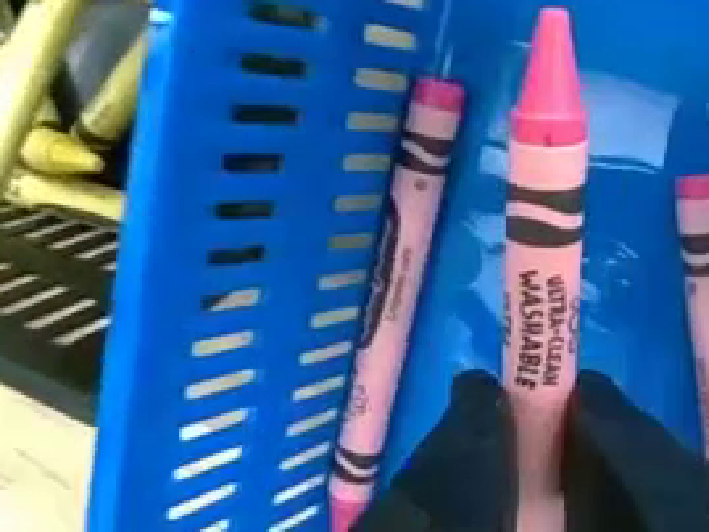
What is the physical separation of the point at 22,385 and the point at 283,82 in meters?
0.064

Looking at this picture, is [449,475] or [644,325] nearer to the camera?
[449,475]

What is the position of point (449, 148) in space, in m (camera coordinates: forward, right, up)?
(0.147, 0.017, 0.020)

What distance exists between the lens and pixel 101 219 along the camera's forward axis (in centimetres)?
18.0

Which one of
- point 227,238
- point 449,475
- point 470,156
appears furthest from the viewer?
point 470,156

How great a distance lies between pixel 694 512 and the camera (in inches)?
2.61

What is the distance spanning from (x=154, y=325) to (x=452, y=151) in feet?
0.199

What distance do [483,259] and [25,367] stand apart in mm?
77

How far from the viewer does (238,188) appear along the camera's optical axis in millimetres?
125

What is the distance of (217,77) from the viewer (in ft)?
0.378

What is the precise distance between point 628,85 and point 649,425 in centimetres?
6.9

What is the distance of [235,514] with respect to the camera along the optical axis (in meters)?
0.148

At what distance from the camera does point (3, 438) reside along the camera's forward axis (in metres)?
0.227

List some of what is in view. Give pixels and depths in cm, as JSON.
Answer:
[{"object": "pink crayon", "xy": [538, 243], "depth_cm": 9.0}]

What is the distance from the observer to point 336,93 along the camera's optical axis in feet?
0.441

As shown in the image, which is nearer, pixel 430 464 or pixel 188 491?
pixel 430 464

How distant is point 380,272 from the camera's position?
0.152 m

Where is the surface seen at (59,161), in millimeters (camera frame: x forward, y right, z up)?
(174, -56, 20)
